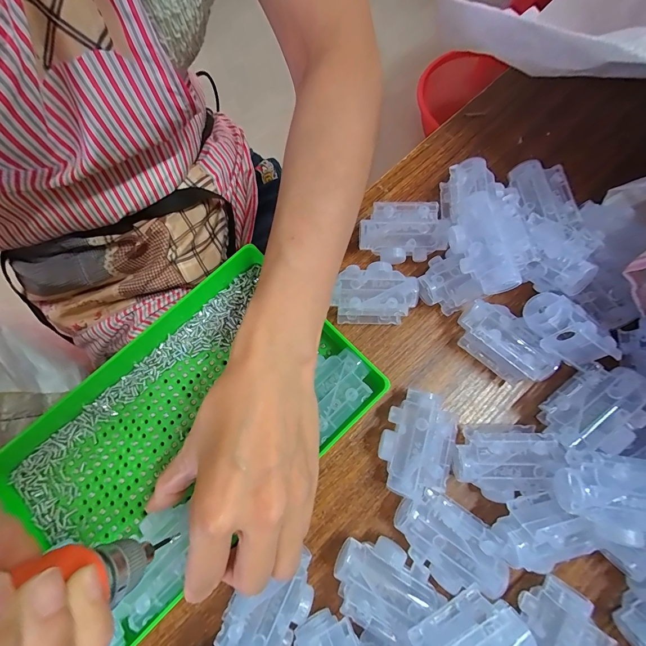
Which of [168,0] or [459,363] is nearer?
[168,0]

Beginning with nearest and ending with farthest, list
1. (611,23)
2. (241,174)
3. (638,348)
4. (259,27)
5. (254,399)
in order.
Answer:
1. (254,399)
2. (638,348)
3. (241,174)
4. (611,23)
5. (259,27)

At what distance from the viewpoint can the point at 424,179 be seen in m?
0.29

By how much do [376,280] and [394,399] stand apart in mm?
93

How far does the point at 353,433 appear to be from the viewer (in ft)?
0.79

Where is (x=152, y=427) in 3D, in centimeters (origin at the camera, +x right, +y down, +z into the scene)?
(-12.6, 7.7, 23.5)

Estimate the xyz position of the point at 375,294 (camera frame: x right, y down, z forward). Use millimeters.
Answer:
(39, -22, 236)

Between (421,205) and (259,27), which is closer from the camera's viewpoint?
(421,205)

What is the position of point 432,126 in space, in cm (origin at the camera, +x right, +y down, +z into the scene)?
(33.5, -60.2, 97.3)

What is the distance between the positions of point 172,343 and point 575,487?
0.923 ft

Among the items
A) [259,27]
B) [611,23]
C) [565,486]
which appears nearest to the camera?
[565,486]

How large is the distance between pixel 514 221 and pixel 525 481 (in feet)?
0.56

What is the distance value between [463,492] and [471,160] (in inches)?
10.28

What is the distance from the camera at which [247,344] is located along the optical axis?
0.591ft

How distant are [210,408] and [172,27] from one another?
225 mm

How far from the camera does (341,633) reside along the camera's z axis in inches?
7.48

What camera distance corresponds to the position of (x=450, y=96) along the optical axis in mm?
1082

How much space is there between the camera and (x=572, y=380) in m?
0.23

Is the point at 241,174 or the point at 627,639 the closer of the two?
the point at 627,639

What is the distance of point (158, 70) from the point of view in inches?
7.98

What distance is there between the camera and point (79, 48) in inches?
6.99

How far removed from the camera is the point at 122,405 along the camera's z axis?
0.24 m

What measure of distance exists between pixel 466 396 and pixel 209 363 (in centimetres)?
19.9
